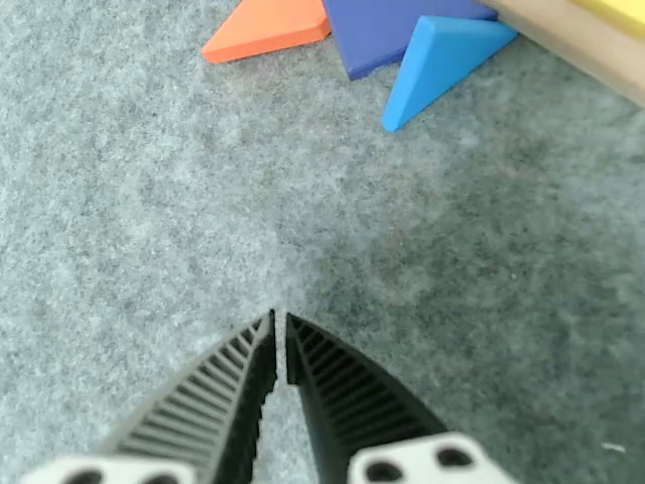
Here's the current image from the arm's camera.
the spot at pixel (x=279, y=78) z distance from camera	5.8 inches.
the blue triangle at pixel (x=438, y=50) z distance from camera	4.3 inches.
the spot at pixel (x=588, y=333) z distance from camera	4.2 inches.
the spot at pixel (x=619, y=55) z distance from camera	4.3 inches.
the spot at pixel (x=619, y=160) z distance from camera	4.3 inches.
the spot at pixel (x=414, y=320) z distance from camera	4.8 inches.
the spot at pixel (x=571, y=71) depth estimate	4.6 inches.
the spot at pixel (x=93, y=155) camera range	6.9 inches.
